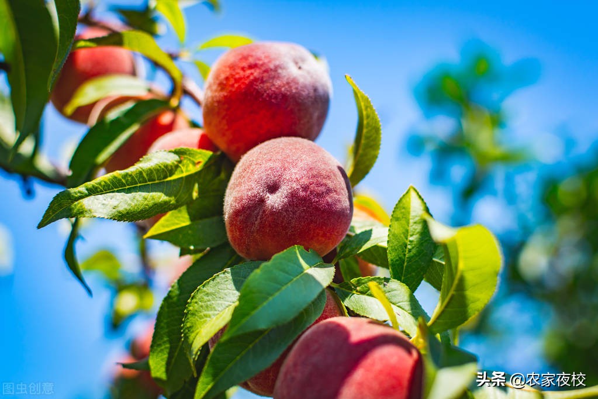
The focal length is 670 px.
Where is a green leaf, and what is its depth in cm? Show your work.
Position in the image: (133, 189)
Endpoints: (40, 221), (212, 155)
Size in pixels = √((212 − 40)² + (221 − 155)²) = 184 px
Physical size ≈ 9.4 cm
Distance from the camera = focal length × physical size ÷ size in pixels = 670 × 9.4 ÷ 184 = 34.2 cm
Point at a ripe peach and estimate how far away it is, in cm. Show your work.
Position in the image: (264, 96)
Endpoints: (203, 117), (328, 75)
Size in pixels = √((328 − 203)² + (117 − 75)²) = 132 px
Physical size ≈ 7.6 cm
Distance from the camera = focal length × physical size ÷ size in pixels = 670 × 7.6 ÷ 132 = 38.6 cm
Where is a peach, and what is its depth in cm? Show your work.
Position in the image: (286, 199)
Endpoints: (224, 219), (347, 180)
Size in pixels = √((347 − 224)² + (219 − 180)²) = 129 px
Physical size ≈ 6.5 cm
Distance from the camera = focal length × physical size ÷ size in pixels = 670 × 6.5 ÷ 129 = 33.8 cm
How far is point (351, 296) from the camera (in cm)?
32.9
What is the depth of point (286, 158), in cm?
34.2
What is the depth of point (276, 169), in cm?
33.7
